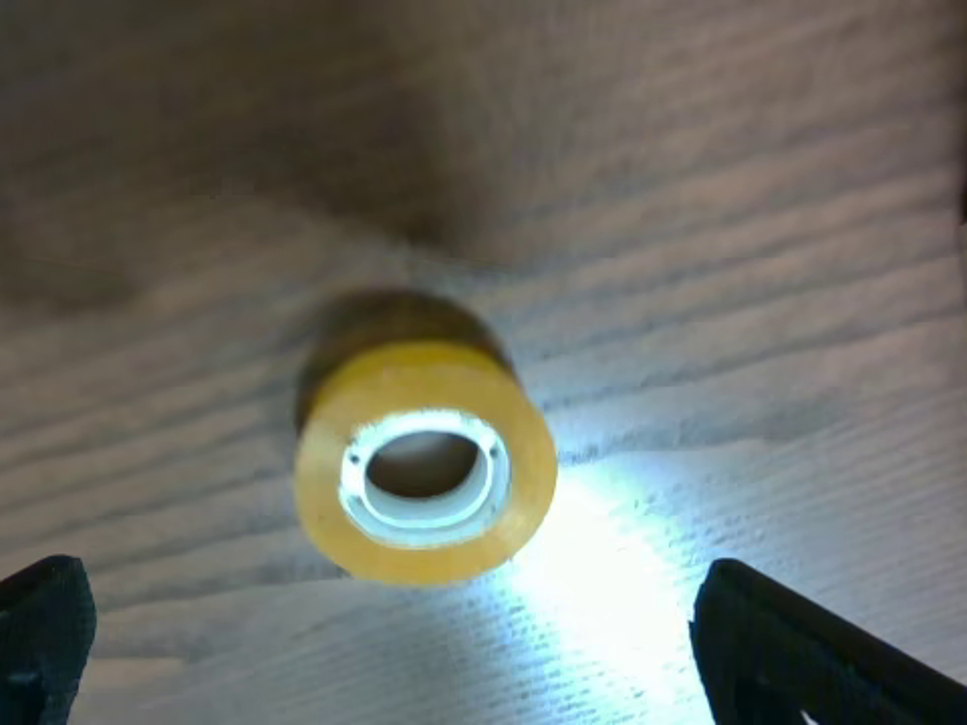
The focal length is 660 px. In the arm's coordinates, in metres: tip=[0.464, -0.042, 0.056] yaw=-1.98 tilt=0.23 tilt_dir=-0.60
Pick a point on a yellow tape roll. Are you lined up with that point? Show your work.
Yellow tape roll: pixel (416, 385)
Going straight down, the gripper lands at: (374, 468)
Gap right in the picture ≈ 0.008 m
Gap up in the picture ≈ 0.020 m
Picture right, in the arm's axes = (cos(yaw), sin(yaw)) = (cos(-1.98), sin(-1.98)) = (-0.398, -0.917)
Picture up, in the arm's axes = (-sin(yaw), cos(yaw)) = (0.917, -0.398)
Move = gap right × picture right + gap up × picture up = 0.008 × (-0.398, -0.917) + 0.020 × (0.917, -0.398) = (0.015, -0.015) m
New position = tip + move = (0.464, -0.042) + (0.015, -0.015) = (0.479, -0.057) m
Distance to move = √(0.015² + (-0.015)²) = 0.021 m
Lined up (within 0.02 m)? 0.021 ≥ 0.02, so no
